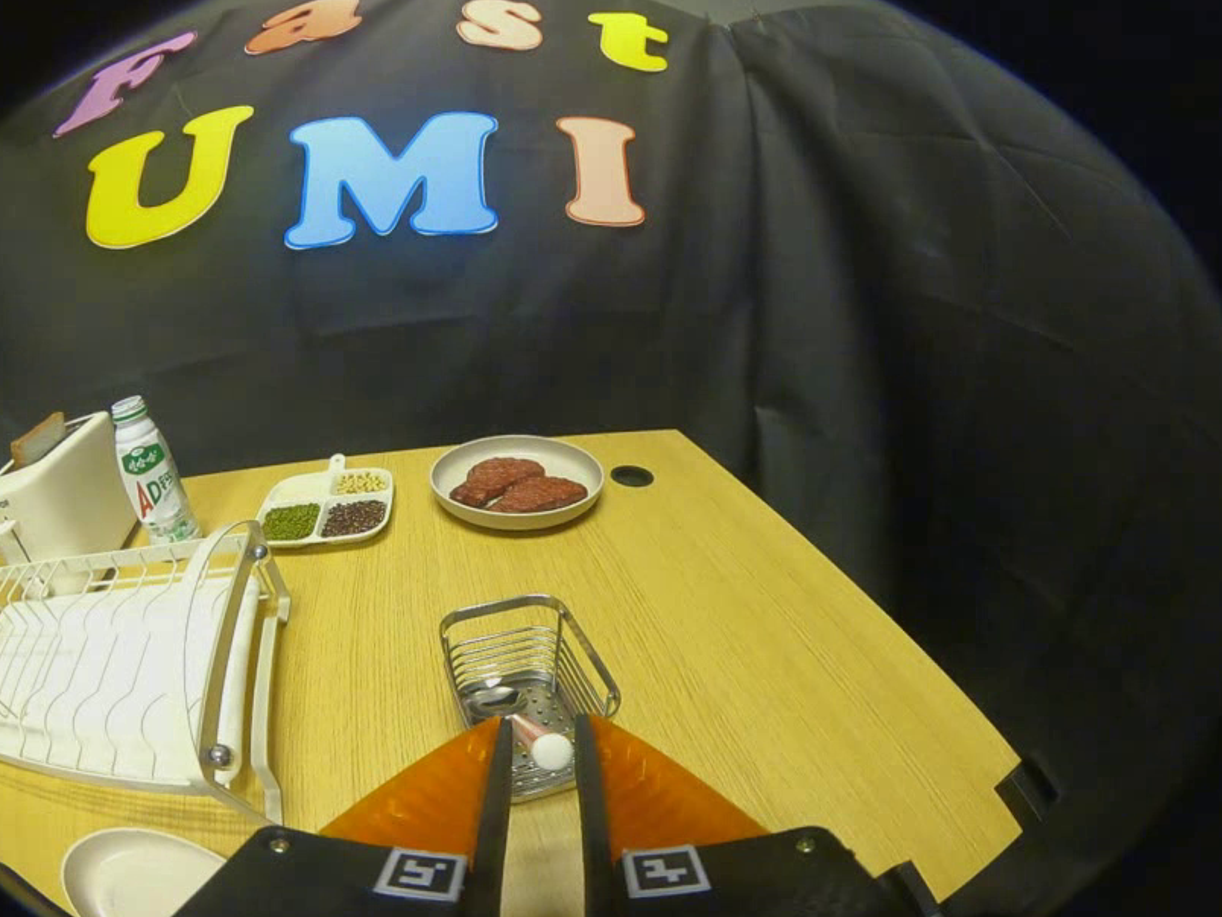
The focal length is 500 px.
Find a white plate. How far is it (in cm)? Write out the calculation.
Pixel: (569, 461)
Opposite edges: (430, 482), (602, 482)
Span in pixels = 602 - 430 = 172 px
True span ≈ 20.4 cm
Distance = focal length * true span / span in pixels = 500 * 20.4 / 172 = 59.3 cm
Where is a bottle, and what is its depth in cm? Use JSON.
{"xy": [149, 473], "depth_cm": 37.1}
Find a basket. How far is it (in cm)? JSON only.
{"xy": [520, 659], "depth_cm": 31.6}
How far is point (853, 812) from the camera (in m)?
0.211
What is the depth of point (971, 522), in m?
0.618
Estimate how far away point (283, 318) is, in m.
0.657
